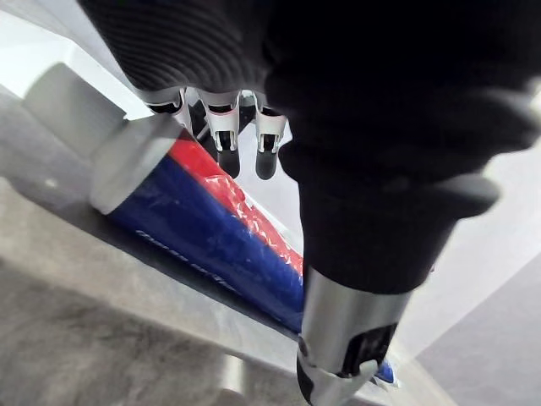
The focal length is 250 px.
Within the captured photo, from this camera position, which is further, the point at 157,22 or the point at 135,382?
the point at 135,382

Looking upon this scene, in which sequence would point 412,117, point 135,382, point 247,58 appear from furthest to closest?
1. point 135,382
2. point 247,58
3. point 412,117

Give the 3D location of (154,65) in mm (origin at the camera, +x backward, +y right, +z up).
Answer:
(-74, -36, 42)

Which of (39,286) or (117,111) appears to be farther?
(117,111)

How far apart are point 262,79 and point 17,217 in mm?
74

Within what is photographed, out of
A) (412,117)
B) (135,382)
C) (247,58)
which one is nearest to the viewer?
(412,117)

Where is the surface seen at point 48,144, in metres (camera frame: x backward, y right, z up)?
(-0.101, -0.091, 0.026)

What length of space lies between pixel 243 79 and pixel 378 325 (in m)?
0.077

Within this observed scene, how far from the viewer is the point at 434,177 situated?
0.047m

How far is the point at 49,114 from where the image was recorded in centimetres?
8.6

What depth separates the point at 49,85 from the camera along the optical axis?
8.5cm

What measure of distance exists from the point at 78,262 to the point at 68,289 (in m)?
0.010

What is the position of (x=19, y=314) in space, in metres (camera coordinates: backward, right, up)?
(-0.059, -0.061, -0.024)

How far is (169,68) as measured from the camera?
0.246ft

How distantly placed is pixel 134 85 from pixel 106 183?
0.124 ft

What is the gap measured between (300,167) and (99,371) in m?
0.090

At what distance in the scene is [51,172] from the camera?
0.089 meters

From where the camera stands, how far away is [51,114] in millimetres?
87

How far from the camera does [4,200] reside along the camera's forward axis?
0.218 ft

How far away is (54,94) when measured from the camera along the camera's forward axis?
0.086 metres

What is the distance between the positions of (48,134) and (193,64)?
8.1 cm

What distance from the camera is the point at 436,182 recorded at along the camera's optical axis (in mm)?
47
